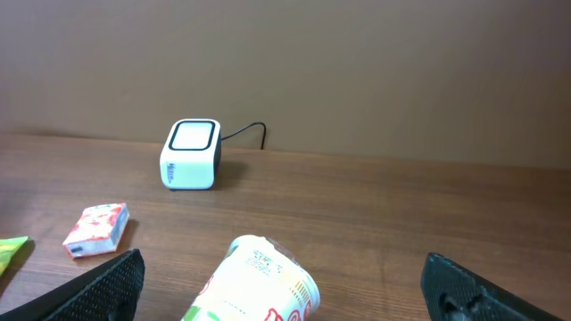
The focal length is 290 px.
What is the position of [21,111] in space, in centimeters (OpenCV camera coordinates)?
(-63.8, -11.9, 70.1)

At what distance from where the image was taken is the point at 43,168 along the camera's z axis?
55.6 cm

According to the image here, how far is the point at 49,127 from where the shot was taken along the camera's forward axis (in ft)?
2.33

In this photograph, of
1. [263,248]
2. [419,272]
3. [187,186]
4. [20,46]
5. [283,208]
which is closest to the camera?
[263,248]

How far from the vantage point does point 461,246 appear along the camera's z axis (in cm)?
37.9

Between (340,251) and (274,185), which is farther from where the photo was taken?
(274,185)

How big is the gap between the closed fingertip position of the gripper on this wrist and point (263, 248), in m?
0.15

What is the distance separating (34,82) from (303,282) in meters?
0.78

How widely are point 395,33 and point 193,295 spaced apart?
52.3cm

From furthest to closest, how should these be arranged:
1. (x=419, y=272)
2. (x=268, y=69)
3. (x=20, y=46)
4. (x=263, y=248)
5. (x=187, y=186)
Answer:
(x=20, y=46)
(x=268, y=69)
(x=187, y=186)
(x=419, y=272)
(x=263, y=248)

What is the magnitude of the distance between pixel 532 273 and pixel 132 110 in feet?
2.48

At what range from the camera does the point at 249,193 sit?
490 mm

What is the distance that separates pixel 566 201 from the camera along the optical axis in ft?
1.56

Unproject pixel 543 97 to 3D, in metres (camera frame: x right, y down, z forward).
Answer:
(0.485, -0.115, 0.532)

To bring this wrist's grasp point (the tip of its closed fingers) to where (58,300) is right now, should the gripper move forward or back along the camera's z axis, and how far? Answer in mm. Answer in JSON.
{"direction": "back", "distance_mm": 34}

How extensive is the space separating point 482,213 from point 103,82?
0.78m

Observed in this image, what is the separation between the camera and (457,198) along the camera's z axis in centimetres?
48.4

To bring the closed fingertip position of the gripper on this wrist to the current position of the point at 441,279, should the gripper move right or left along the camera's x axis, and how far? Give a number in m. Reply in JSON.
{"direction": "right", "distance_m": 0.047}

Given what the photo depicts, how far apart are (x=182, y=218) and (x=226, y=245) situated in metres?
0.09

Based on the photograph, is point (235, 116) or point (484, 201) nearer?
point (484, 201)

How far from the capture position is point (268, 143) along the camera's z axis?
0.65 meters

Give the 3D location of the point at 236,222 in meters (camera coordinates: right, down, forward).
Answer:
(-0.066, 0.091, 0.418)

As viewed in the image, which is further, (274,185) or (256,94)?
(256,94)

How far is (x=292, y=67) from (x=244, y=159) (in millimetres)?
210

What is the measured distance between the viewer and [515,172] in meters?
0.57

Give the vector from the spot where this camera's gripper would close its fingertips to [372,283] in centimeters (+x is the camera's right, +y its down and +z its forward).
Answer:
(10.1, 10.4, 22.7)

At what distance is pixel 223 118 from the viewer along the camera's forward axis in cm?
63.7
